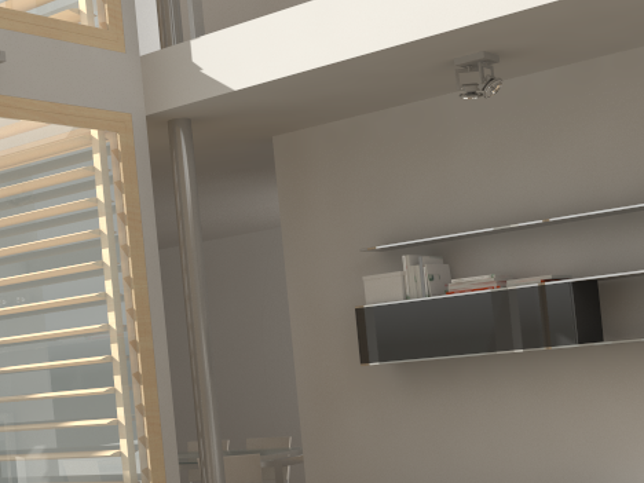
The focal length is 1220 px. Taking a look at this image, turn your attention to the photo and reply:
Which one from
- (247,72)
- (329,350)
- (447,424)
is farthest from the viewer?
(329,350)

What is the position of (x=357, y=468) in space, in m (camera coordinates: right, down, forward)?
(0.19, 1.25, 6.67)

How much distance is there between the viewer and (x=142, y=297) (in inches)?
233

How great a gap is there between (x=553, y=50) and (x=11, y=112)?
2.46 metres

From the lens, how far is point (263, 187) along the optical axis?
904 centimetres

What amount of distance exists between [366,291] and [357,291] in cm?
37

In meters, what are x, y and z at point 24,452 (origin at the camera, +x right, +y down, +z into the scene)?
(-1.29, 0.91, 5.19)

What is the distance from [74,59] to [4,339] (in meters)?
1.42

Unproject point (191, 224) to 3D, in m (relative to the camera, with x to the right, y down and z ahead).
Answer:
(-0.66, -0.08, 6.22)

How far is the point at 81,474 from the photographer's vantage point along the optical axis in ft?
17.8

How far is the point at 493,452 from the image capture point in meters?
6.19

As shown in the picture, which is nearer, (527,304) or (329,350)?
(527,304)

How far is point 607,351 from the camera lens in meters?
5.86

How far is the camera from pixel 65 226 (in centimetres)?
558

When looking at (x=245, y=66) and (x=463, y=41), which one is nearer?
(x=463, y=41)

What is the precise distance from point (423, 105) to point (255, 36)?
1.15 m

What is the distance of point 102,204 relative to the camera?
228 inches

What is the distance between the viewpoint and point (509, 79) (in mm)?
6196

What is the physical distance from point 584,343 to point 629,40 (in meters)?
1.38

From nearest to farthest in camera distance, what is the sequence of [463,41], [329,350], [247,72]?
[463,41]
[247,72]
[329,350]

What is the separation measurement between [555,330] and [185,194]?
77.5 inches

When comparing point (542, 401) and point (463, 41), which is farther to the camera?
point (542, 401)

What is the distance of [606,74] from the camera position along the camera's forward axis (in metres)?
5.91
